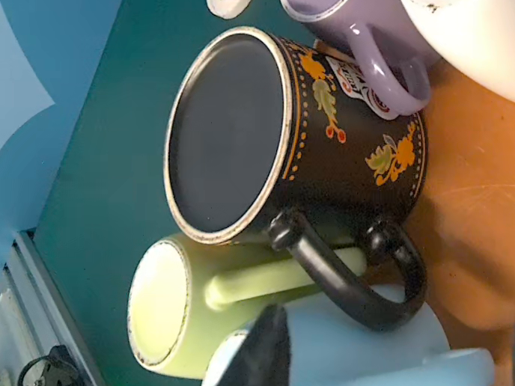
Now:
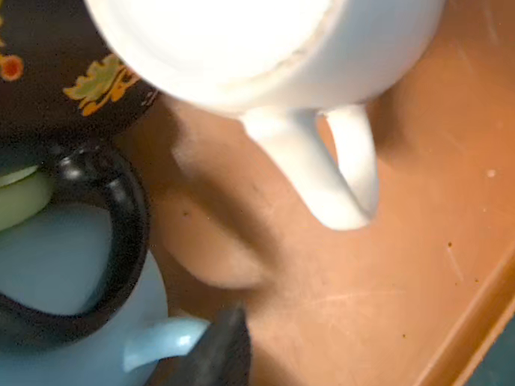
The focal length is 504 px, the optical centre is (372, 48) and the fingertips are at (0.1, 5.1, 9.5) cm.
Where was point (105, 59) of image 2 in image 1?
[383, 147]
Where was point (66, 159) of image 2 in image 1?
[372, 227]
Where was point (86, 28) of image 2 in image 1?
[371, 124]
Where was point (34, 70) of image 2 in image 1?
[350, 140]
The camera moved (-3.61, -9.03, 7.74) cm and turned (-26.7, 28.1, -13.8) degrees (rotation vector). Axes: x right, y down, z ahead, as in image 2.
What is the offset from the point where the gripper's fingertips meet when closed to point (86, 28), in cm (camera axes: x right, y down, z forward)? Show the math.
Match in image 1: (371, 124)
Lens distortion: small
With the camera's turn undone = (371, 124) rotated by (26.7, -28.1, 13.8) degrees = (102, -165)
Shift in y = -165 − 28 = -193 px
Pixels from centre = -165 − 48 = -213 px
Depth = (focal length × move down − pixels from centre × move ahead) / shift = (504 × (-9.03) − (-213) × 7.74) / (-193) = (-4551.12 − (-1648.62)) / (-193) = -2902.5 / (-193) = 15.0 cm
Right of the camera = (x − centre x) × depth / focal length = (86 − 372) × 15.0 / 504 = -8.5 cm
Down from the camera = (y − centre y) × depth / focal length = (28 − 48) × 15.0 / 504 = -0.6 cm
Offset = (right, down, depth) − fingertips = (-8.5, -0.6, 15.0) − (0.1, 5.1, 9.5) = (-8.6, -5.7, 5.5) cm
Would closing now pinch that exact spot? no
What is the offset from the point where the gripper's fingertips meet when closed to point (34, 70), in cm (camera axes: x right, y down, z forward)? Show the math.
Match in image 1: (350, 140)
Lens distortion: small
With the camera's turn undone = (350, 140) rotated by (26.7, -28.1, 13.8) degrees = (71, -153)
Shift in y = -153 − 70 = -223 px
Pixels from centre = -153 − 48 = -201 px
Depth = (focal length × move down − pixels from centre × move ahead) / shift = (504 × (-9.03) − (-201) × 7.74) / (-223) = (-4551.12 − (-1555.74)) / (-223) = -2995.38 / (-223) = 13.4 cm
Right of the camera = (x − centre x) × depth / focal length = (34 − 372) × 13.4 / 504 = -9.0 cm
Down from the camera = (y − centre y) × depth / focal length = (70 − 48) × 13.4 / 504 = 0.6 cm
Offset = (right, down, depth) − fingertips = (-9.0, 0.6, 13.4) − (0.1, 5.1, 9.5) = (-9.1, -4.5, 3.9) cm
Would closing now pinch that exact spot? no
